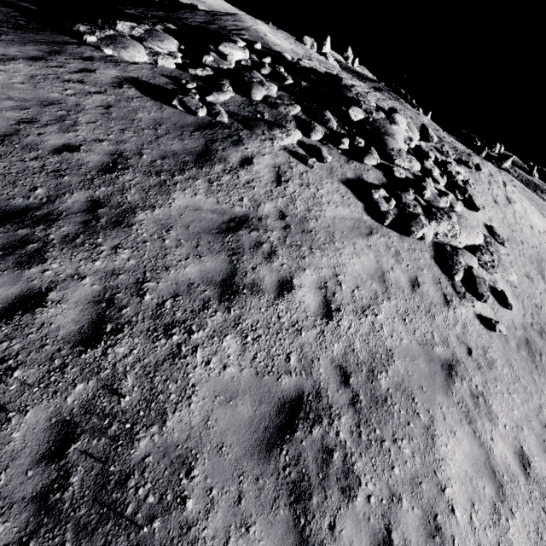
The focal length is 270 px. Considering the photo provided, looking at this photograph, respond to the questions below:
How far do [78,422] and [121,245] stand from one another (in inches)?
115

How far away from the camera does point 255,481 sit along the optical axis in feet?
11.3

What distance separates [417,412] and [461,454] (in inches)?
36.8

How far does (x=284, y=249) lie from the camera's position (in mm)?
6379

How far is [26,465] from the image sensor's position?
2.89 m

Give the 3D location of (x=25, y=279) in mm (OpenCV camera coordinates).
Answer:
(-3720, 96, 4098)

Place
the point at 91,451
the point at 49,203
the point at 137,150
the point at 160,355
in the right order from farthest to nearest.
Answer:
the point at 137,150
the point at 49,203
the point at 160,355
the point at 91,451

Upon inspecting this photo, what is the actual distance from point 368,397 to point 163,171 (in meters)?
6.67

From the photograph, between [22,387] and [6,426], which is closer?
[6,426]

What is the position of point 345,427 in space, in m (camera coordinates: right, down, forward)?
(1.14, 2.45, 4.32)

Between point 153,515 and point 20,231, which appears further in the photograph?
point 20,231

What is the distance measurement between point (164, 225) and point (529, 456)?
880cm

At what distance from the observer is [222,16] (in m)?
17.3

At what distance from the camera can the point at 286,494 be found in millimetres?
3455

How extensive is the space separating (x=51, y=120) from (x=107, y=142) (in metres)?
1.37

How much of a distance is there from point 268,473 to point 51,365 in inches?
123

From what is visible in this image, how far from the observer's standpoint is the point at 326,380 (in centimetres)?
478

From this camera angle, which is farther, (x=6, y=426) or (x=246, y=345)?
(x=246, y=345)

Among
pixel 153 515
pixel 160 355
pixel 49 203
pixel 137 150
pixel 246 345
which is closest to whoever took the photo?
pixel 153 515

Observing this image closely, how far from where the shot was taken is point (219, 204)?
6605 millimetres

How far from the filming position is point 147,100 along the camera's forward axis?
843cm

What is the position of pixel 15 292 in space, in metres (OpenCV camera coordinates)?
(-3.71, 0.28, 3.94)

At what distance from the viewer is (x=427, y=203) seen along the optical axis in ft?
32.3
